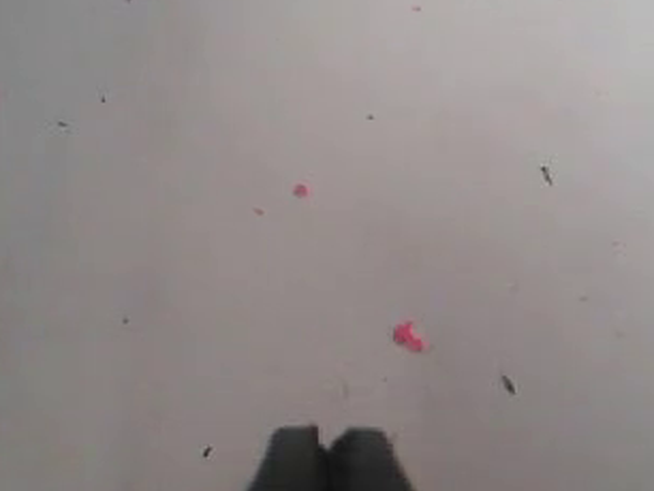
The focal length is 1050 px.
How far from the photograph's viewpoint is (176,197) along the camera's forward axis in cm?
29.0

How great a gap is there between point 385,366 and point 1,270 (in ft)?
0.330

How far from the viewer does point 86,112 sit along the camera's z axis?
308 mm

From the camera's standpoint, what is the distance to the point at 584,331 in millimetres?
273

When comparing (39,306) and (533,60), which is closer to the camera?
(39,306)

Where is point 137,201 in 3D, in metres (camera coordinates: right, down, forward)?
(-0.052, -0.012, 0.287)

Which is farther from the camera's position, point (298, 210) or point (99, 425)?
point (298, 210)

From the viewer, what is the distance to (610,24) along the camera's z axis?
14.10 inches

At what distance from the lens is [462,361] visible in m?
0.264

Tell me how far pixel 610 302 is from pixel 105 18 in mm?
179

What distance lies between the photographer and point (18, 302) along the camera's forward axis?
0.860ft

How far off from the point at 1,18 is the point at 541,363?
198 mm

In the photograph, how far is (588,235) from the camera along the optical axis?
0.970 feet

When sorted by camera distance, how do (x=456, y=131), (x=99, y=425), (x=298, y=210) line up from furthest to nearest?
(x=456, y=131), (x=298, y=210), (x=99, y=425)

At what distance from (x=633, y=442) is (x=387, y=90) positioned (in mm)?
132

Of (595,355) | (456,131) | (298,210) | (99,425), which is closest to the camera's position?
(99,425)

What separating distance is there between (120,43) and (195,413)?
13.6 centimetres

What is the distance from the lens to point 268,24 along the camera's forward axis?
1.120ft

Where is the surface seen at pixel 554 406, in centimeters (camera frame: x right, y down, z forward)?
(5.5, 3.9, 25.8)

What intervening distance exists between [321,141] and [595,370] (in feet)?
0.335

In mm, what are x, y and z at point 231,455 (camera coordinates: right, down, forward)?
(-22, 48, 241)

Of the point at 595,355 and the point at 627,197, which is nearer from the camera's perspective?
the point at 595,355

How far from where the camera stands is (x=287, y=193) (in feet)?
0.968
